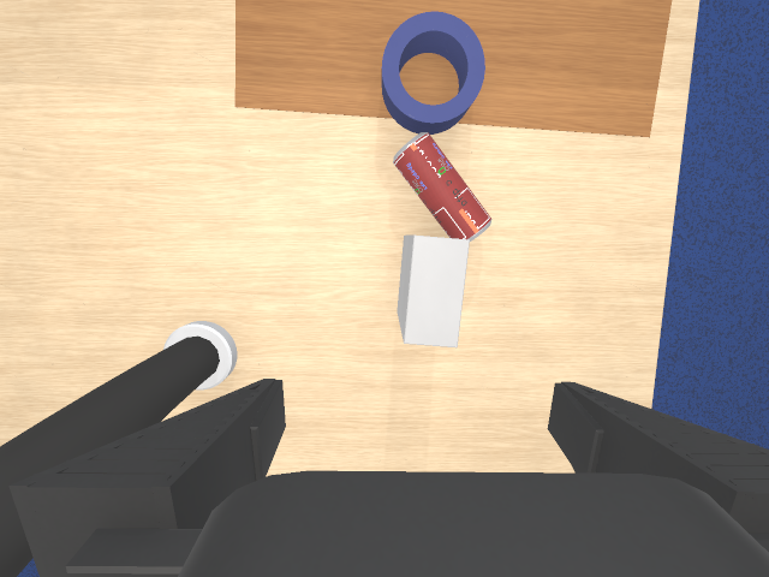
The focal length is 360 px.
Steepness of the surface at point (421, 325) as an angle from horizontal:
0 deg
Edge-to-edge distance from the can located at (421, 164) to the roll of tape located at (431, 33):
5 mm
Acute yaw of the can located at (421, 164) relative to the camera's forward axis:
35 deg
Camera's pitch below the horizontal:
82 deg
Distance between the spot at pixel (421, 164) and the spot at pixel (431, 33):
140 mm
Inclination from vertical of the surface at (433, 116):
88 deg
